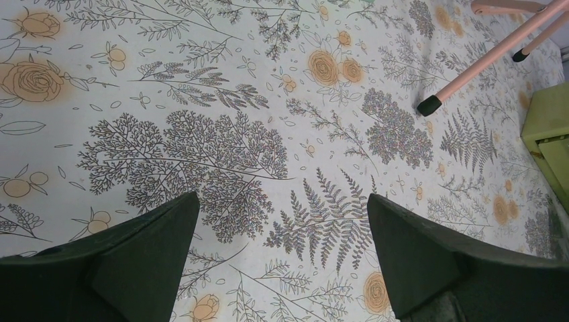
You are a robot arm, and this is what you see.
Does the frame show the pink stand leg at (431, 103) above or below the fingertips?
above
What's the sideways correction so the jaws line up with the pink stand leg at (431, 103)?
7.3 in right
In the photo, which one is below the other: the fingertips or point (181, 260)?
point (181, 260)
